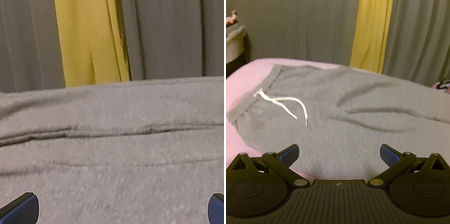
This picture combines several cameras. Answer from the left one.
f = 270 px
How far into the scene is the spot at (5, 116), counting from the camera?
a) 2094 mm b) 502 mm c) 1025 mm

b

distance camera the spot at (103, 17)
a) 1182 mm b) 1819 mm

a

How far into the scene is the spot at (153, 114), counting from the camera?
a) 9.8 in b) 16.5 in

b

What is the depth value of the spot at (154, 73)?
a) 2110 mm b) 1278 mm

b

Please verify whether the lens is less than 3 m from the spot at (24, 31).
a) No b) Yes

b

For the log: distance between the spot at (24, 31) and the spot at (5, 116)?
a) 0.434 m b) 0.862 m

b

